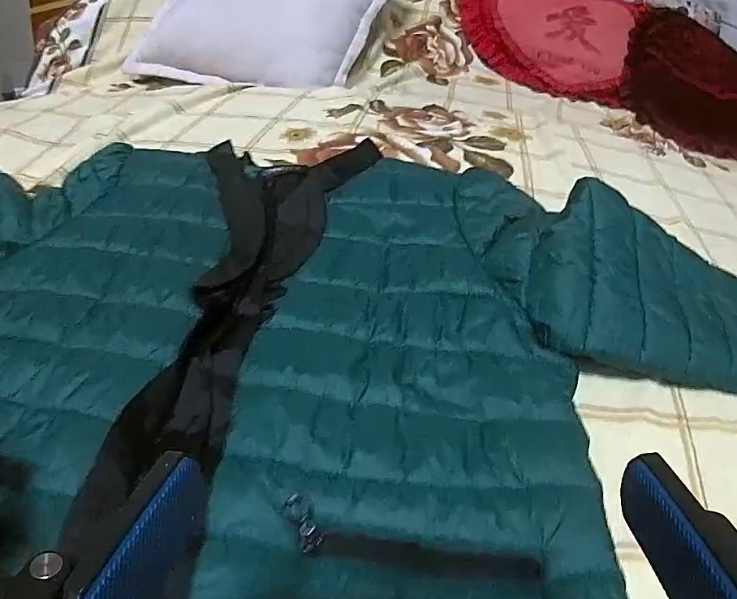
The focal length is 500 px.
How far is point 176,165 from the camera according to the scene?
1.512ft

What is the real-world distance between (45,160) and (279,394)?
1.682ft

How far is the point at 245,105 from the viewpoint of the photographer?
0.67 metres

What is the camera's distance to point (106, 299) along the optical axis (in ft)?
1.05

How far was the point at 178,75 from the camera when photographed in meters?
0.76

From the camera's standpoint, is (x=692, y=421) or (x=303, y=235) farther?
(x=303, y=235)

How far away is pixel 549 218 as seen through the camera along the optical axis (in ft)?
1.25

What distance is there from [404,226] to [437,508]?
236 millimetres

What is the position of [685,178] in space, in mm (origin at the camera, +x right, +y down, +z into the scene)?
(447, -177, 597)

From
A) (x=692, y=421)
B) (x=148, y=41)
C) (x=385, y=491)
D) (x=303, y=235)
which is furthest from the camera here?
(x=148, y=41)

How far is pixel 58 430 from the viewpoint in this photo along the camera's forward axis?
237 mm

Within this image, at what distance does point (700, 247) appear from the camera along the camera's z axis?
46.0 cm

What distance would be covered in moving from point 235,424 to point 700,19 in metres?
1.30

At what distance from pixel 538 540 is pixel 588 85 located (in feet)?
3.16

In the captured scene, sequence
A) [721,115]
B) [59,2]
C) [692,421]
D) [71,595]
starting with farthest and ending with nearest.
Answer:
[59,2] → [721,115] → [692,421] → [71,595]

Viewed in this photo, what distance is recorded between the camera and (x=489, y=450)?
0.830ft

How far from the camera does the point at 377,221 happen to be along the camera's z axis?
40.4 cm

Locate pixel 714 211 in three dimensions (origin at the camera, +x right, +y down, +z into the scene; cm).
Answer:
(44.9, -12.0, 53.5)

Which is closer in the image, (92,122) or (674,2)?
(92,122)

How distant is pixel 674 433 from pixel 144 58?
0.93 metres

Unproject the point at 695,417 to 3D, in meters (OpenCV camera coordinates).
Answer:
(0.230, 0.083, 0.293)

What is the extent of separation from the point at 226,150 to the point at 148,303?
0.737 ft

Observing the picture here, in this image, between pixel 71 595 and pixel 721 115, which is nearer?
pixel 71 595
